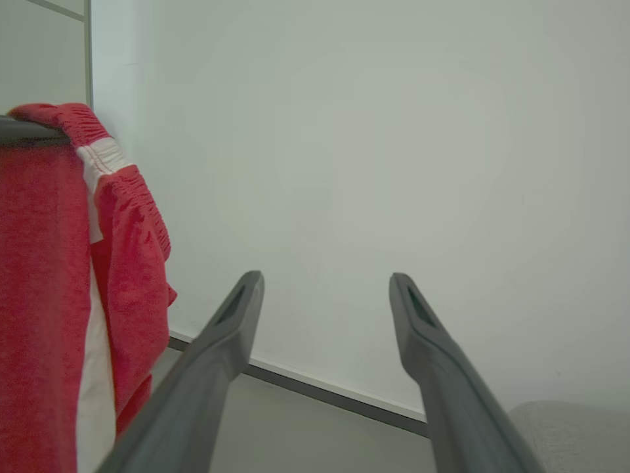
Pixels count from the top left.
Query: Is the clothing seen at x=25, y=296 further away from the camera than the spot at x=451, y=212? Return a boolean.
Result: false
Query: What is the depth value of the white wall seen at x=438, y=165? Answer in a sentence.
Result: Its depth is about 653mm.
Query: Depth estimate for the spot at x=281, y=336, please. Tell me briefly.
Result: Estimated at 883mm.
